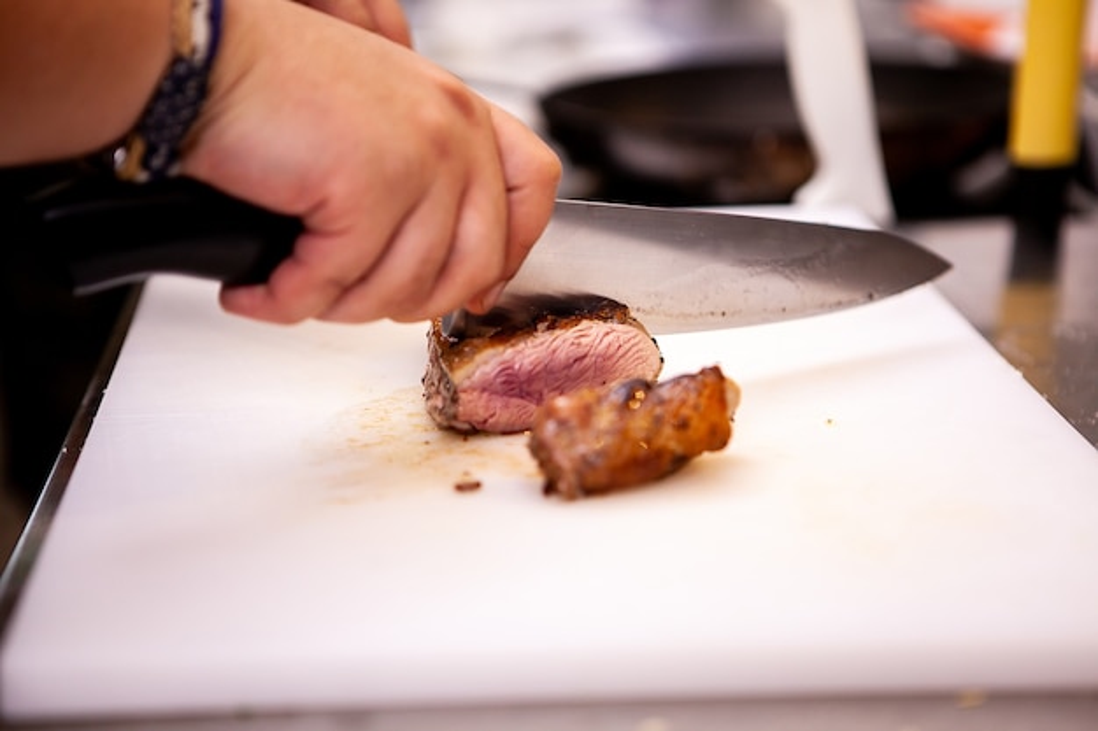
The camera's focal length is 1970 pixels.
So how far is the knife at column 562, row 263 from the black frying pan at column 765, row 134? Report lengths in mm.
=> 316mm
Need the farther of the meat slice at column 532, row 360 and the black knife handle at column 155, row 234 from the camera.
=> the meat slice
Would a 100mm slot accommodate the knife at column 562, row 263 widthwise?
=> yes
